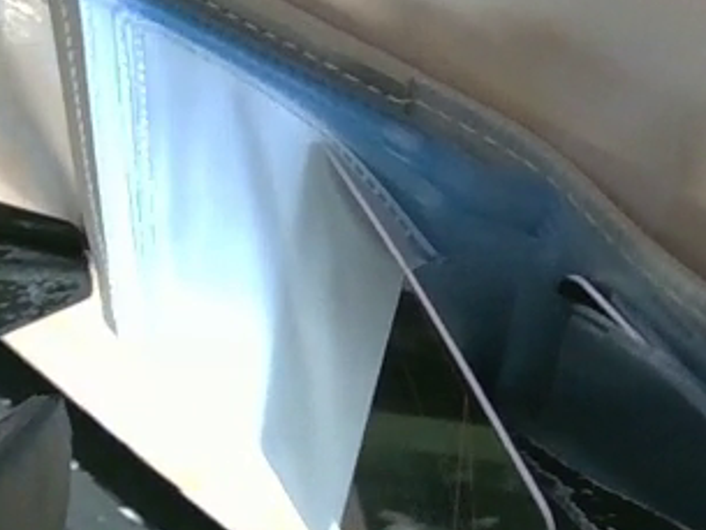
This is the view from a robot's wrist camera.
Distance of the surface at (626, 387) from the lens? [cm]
11.7 centimeters from the camera.
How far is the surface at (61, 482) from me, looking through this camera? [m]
Looks like 0.130 meters.
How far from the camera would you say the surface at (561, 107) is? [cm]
Its depth is about 11.0 centimeters.
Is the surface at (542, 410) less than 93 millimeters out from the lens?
no
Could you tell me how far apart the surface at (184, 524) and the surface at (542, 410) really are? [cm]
It comes to 17.8 centimeters.
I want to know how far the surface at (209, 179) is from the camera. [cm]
The surface at (209, 179) sits about 14.5 centimeters away.
